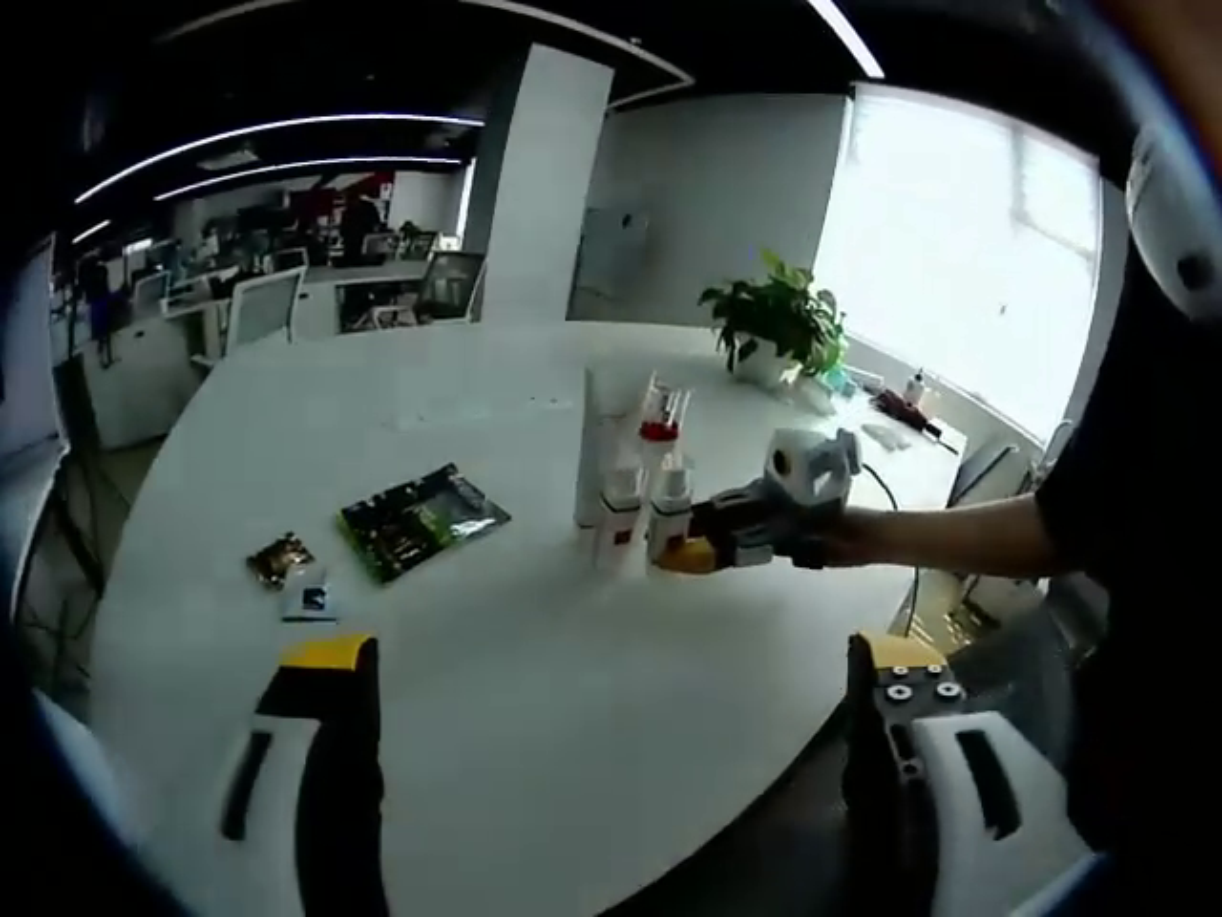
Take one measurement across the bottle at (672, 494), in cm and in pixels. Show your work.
Real span ≈ 7.7 cm
Endpoints: (665, 549), (678, 456)
Apparent span = sqrt((678 - 665)^2 + (549 - 456)^2) = 94 px
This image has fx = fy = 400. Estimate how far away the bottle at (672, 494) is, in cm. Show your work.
Depth = focal length * real span / apparent span = 400 * 7.7 / 94 = 32.8 cm
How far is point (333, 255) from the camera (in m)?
2.75
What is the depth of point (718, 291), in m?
0.98
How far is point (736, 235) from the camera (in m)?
2.48
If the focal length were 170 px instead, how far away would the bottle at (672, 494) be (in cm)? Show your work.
Depth = focal length * real span / apparent span = 170 * 7.7 / 94 = 13.9 cm
